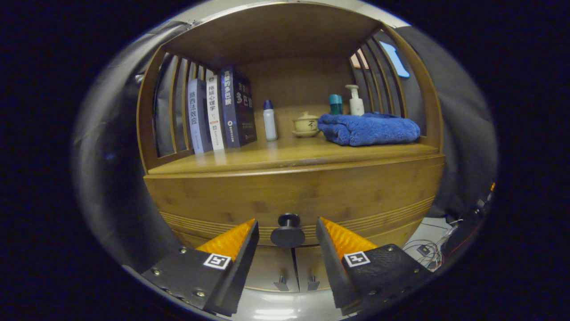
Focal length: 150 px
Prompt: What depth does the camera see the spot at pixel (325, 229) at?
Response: roughly 4.5 inches

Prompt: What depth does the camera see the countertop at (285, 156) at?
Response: roughly 7.4 inches

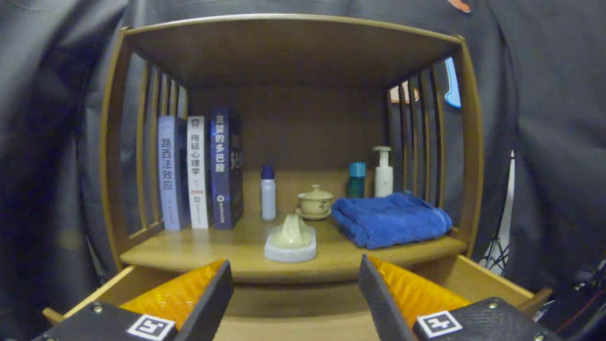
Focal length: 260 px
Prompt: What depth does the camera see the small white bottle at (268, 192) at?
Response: roughly 21.8 inches

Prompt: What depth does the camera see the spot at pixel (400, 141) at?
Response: roughly 24.2 inches

